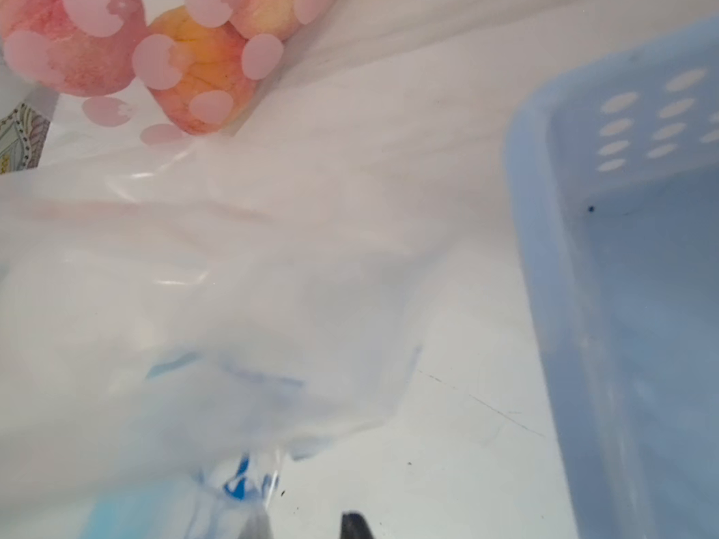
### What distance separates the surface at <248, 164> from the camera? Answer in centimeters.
Depth: 27.2 centimeters.

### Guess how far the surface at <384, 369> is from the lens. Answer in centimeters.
The camera is 22.2 centimeters from the surface at <384, 369>.

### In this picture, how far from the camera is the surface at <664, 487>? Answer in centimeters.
Looks like 17.3 centimeters.

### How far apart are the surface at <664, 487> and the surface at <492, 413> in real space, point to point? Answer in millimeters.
roughly 59 millimeters

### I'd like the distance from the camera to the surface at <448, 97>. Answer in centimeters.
Roughly 22.6 centimeters from the viewpoint.

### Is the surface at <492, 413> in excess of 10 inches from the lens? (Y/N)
N

